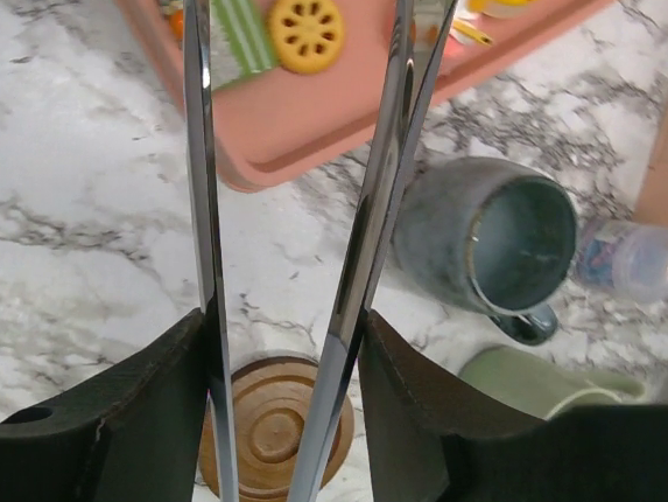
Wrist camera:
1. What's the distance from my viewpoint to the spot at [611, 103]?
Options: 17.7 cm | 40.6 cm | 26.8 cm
40.6 cm
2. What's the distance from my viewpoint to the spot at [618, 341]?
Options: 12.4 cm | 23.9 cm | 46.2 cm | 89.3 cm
46.2 cm
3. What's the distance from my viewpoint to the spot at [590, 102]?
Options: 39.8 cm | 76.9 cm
39.8 cm
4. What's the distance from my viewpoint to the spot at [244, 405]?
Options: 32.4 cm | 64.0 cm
32.4 cm
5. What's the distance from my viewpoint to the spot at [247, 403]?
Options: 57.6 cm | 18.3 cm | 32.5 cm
32.5 cm
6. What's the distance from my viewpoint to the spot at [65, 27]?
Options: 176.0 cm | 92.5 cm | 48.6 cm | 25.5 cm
25.5 cm
